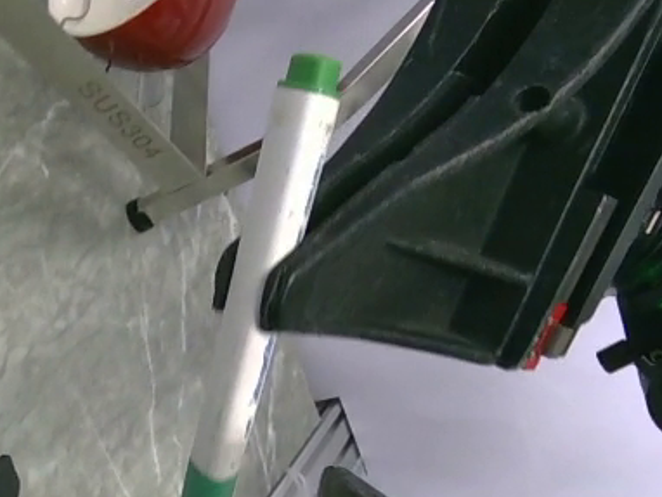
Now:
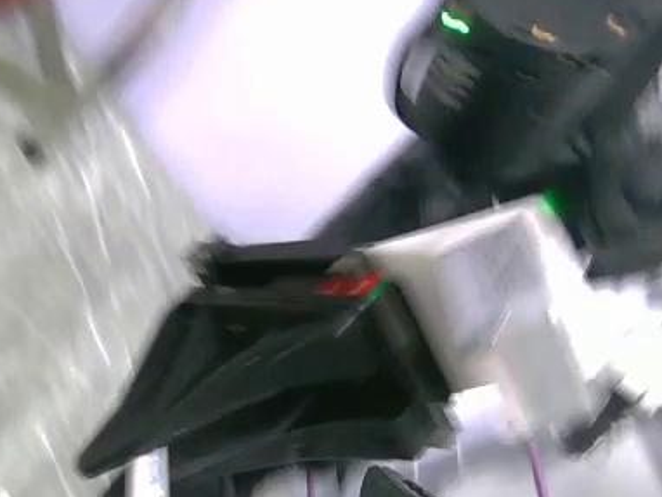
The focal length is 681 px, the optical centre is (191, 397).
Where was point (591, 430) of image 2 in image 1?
moved
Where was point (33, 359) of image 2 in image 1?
[80, 457]
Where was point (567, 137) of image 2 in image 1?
moved
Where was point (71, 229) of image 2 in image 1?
[155, 308]
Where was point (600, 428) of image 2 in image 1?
moved
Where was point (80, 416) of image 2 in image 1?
out of view
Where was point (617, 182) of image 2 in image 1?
out of view
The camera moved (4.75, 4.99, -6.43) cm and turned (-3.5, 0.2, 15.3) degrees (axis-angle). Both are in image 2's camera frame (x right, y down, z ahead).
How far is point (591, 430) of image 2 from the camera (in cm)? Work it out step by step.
Same point in image 1: it moved, so can't triangulate
Depth by eye: about 16.6 cm
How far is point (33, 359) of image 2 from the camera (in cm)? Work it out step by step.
Same point in image 1: (80, 457)
Lens distortion: small
Without the rotation = (80, 457) rotated by (3.5, -0.2, -15.3) degrees = (92, 443)
Parallax in y = 443 - 359 = 84 px
Pixels from centre = 443 - 397 = 46 px
Depth = (focal length * move down - pixels from centre * move ahead) / parallax = (681 * 4.99 - 46 * (-6.43)) / 84 = (3398.19 - (-295.78)) / 84 = 3693.97 / 84 = 44.0 cm
